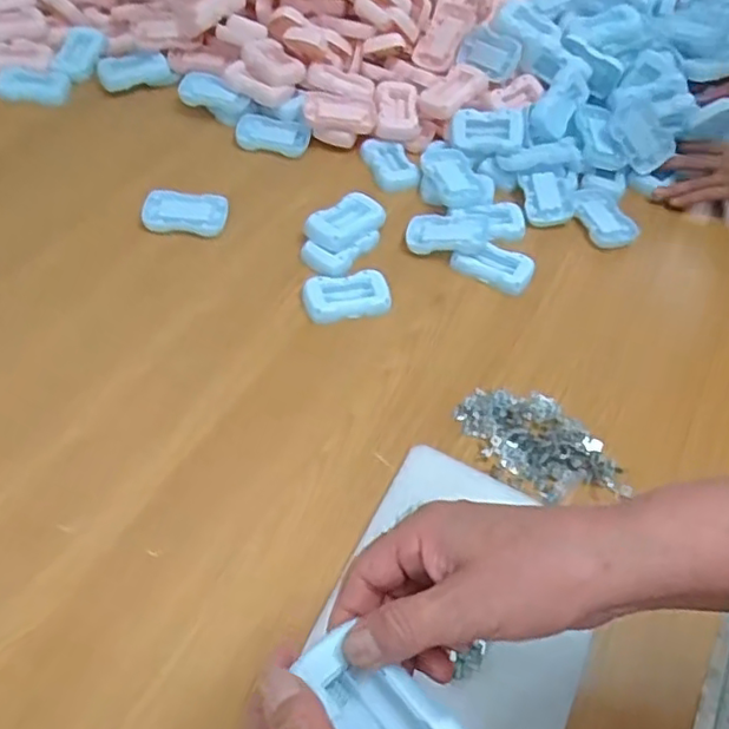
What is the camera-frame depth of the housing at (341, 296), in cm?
73.2
